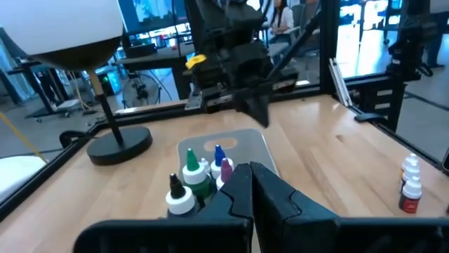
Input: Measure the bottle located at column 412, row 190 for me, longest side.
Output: 4.7 cm
